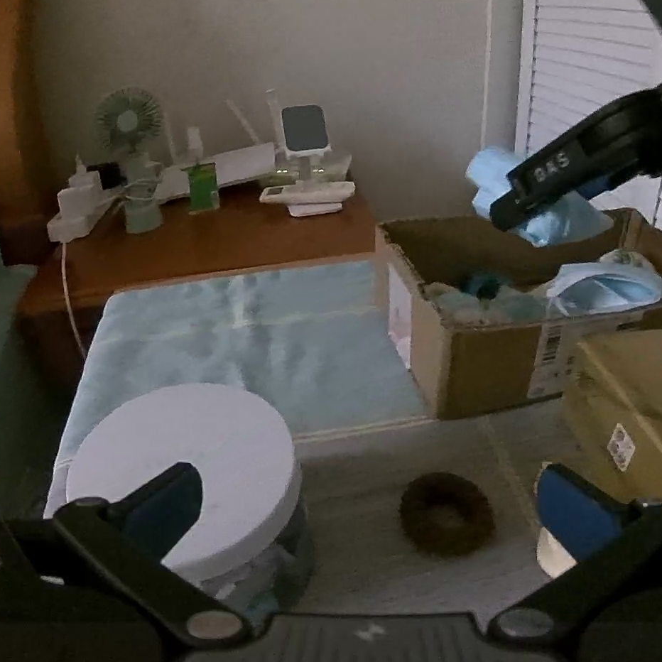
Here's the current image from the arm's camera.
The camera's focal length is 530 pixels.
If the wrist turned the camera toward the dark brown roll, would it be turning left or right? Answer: right
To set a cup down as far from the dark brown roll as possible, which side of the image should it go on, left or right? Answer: left
